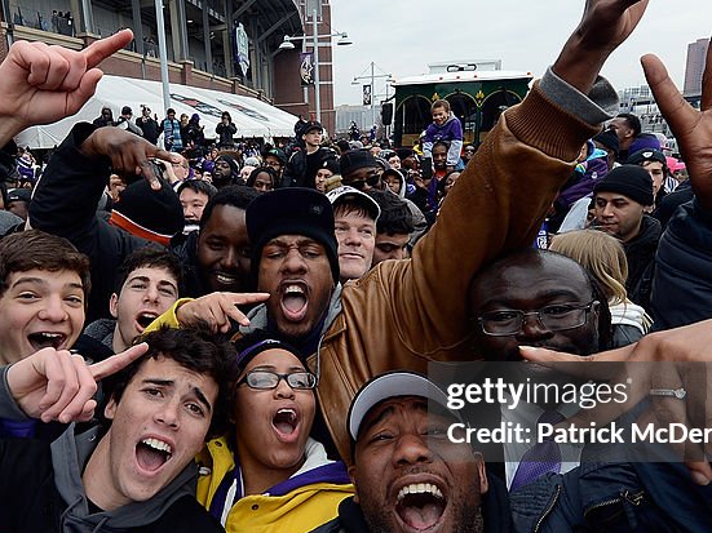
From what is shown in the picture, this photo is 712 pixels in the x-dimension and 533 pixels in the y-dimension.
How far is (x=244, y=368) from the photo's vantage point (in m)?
2.24

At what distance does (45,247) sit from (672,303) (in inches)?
95.8

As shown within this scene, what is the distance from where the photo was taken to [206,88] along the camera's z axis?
33.0 meters

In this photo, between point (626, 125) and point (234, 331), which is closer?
point (234, 331)

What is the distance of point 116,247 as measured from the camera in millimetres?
3670

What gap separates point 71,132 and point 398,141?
15.6 meters

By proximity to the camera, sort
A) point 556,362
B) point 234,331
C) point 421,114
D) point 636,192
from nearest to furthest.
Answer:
point 556,362
point 234,331
point 636,192
point 421,114

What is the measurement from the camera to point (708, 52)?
185cm

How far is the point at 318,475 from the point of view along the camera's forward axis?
198 centimetres

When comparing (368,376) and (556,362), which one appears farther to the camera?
(368,376)

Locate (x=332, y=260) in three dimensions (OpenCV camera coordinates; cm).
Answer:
(-13, -3, 271)

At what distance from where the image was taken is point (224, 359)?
2070 mm

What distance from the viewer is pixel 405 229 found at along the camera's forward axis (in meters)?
4.43

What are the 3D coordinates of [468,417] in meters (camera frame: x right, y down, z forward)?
(0.35, 0.49, 1.82)

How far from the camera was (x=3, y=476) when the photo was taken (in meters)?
1.65

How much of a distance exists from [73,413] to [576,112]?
5.05ft

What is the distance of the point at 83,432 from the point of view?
6.25 feet

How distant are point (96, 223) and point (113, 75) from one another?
22285 mm

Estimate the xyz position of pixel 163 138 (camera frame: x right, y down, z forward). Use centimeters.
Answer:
(-487, -320, 1323)

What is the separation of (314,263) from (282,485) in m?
1.05

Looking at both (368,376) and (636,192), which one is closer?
(368,376)

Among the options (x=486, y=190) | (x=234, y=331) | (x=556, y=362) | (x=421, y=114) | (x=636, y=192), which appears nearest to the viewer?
(x=556, y=362)

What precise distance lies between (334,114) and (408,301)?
71.6 meters
